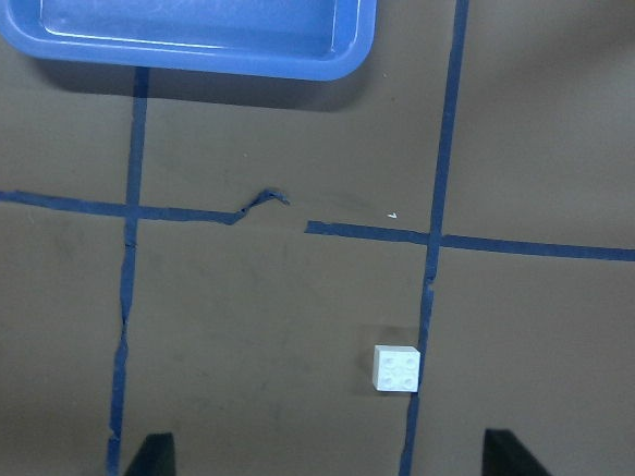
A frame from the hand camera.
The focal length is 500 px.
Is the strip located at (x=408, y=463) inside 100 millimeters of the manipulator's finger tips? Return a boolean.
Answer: false
